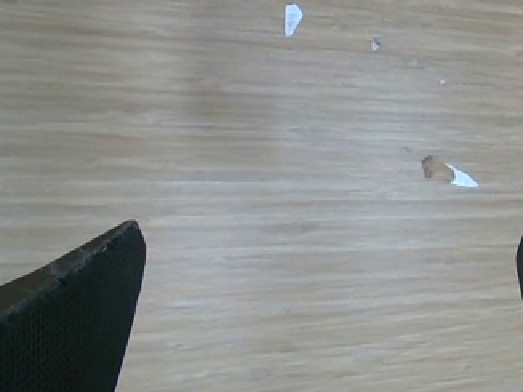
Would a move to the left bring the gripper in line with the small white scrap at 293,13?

yep

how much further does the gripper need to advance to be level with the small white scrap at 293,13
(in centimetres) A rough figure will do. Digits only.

18

